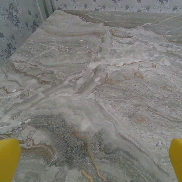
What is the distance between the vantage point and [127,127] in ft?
0.56

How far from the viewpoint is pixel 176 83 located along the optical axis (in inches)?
8.06

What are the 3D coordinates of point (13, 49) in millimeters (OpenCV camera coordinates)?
(-188, -101, 359)

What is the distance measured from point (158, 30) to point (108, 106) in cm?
21.3

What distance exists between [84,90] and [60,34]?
173 mm

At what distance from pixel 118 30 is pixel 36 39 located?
0.17m

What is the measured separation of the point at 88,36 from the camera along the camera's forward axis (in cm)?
30.6

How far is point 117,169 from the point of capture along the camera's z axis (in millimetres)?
142

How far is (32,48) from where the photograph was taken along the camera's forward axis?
295mm

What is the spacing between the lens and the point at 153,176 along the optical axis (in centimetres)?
13.6

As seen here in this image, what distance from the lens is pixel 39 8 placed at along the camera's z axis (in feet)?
1.40

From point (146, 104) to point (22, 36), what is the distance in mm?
349

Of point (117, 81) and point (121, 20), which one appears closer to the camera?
point (117, 81)

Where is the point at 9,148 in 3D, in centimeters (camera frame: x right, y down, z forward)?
(-4.7, 3.3, 8.6)

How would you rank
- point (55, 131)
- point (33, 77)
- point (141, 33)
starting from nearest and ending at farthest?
point (55, 131), point (33, 77), point (141, 33)

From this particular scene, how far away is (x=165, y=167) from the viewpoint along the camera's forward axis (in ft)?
0.46

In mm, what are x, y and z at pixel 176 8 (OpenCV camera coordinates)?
(213, -204, 364)

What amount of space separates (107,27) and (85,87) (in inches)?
7.00

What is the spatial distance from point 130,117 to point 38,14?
403 mm

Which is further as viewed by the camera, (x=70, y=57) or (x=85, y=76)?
(x=70, y=57)

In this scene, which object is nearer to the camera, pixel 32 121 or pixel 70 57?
pixel 32 121

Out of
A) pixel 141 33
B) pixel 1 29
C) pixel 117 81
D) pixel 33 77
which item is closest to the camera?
pixel 117 81

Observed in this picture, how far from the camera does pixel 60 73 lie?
239 mm
